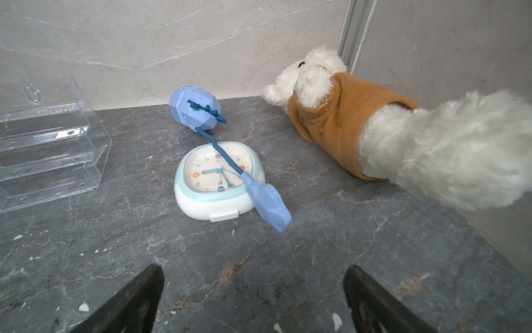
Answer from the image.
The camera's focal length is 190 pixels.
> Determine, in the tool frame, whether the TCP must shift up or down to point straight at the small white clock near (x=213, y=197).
Shift down.
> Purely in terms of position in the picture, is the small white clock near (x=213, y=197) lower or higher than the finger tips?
In the picture, the small white clock near (x=213, y=197) appears higher than the finger tips.
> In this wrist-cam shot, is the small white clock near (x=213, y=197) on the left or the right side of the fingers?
It's left for the small white clock near (x=213, y=197).
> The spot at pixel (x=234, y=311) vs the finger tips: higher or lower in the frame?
The spot at pixel (x=234, y=311) is lower in the frame.
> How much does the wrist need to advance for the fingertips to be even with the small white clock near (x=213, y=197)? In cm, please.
Approx. 9.5cm.
